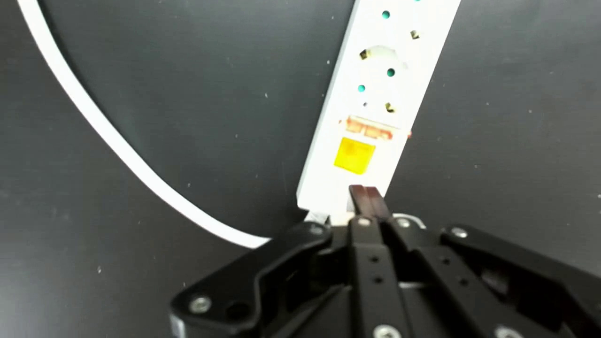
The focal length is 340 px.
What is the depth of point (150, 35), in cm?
21.7
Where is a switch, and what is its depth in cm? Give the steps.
Location: (354, 156)
Edges: (338, 150), (369, 161)
Apparent size = √((369 − 338)² + (161 − 150)²) = 33 px
True size ≈ 1.9 cm
Depth = focal length × true size ÷ apparent size = 340 × 1.9 ÷ 33 = 19.6 cm
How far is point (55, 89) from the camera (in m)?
0.227
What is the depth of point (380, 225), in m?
0.134
